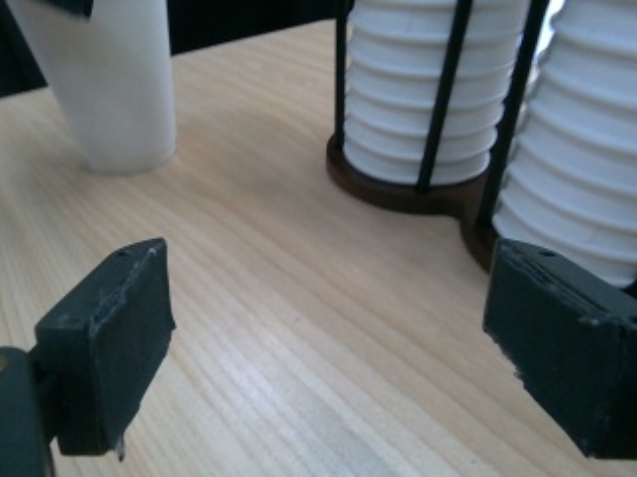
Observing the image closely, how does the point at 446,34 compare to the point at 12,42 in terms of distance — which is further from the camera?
the point at 12,42

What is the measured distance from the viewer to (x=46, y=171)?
272 mm

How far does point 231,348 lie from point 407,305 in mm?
76

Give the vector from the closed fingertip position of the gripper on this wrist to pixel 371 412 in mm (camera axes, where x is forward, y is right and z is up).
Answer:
(37, 17, -53)

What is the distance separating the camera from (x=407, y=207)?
237mm

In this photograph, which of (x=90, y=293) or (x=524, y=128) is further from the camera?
(x=524, y=128)

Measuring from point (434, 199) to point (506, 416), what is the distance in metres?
0.12

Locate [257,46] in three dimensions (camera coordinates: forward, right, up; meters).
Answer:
(0.488, -0.070, 0.219)

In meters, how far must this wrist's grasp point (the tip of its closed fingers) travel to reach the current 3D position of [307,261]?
0.10

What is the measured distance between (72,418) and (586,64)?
175mm

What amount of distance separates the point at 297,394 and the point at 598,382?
4.14 inches

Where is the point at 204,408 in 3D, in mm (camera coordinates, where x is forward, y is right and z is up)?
(148, -40, -59)

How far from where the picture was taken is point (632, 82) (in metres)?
0.14

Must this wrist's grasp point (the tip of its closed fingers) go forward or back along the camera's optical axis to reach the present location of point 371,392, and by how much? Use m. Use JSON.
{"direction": "forward", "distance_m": 0.043}

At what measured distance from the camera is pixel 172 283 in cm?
19.7

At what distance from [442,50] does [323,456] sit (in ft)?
0.56

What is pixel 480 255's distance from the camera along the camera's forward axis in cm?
20.5

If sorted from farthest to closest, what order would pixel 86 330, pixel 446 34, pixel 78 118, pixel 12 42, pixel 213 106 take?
pixel 12 42 > pixel 213 106 > pixel 78 118 > pixel 446 34 > pixel 86 330

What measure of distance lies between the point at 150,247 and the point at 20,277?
155 millimetres

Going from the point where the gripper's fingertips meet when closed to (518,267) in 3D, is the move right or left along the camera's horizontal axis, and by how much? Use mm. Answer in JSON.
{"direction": "right", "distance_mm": 37}

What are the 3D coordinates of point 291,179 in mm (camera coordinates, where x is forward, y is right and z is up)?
(267, -17, 36)

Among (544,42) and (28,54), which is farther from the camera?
(28,54)

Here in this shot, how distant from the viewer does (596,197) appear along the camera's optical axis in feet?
0.53

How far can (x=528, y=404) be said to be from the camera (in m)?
0.15

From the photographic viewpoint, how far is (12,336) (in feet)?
0.56

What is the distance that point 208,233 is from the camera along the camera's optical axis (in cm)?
22.4

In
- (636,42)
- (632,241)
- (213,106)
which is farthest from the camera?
(213,106)
